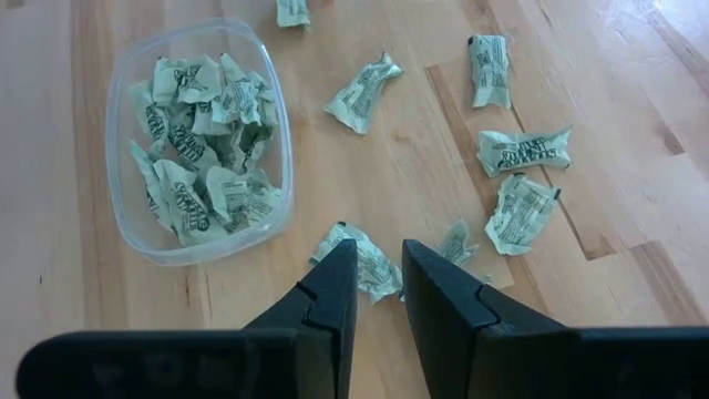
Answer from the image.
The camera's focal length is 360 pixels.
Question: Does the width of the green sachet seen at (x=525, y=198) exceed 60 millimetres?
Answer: no

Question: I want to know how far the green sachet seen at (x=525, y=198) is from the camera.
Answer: 214 millimetres or so.

